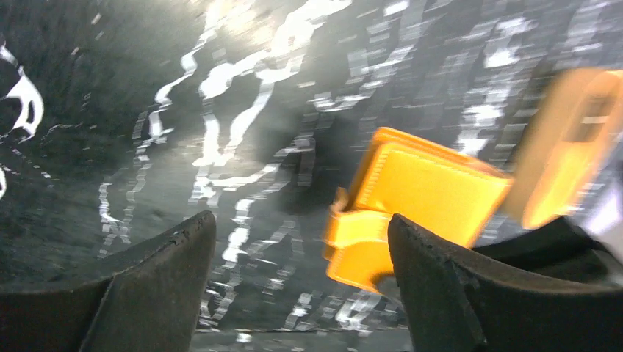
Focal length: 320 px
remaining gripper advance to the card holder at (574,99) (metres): 0.184
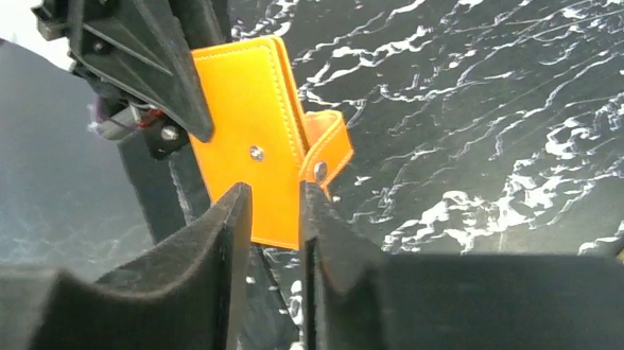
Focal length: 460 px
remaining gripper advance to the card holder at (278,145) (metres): 0.047
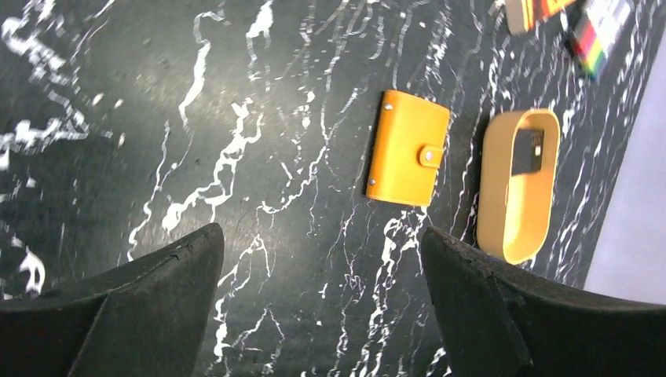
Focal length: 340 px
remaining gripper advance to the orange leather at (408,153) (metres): 0.159
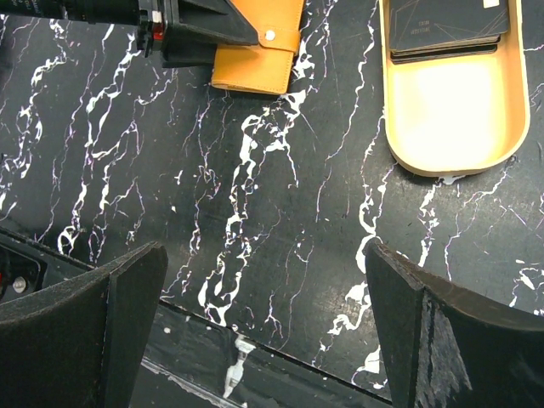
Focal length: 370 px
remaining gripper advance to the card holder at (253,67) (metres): 0.253
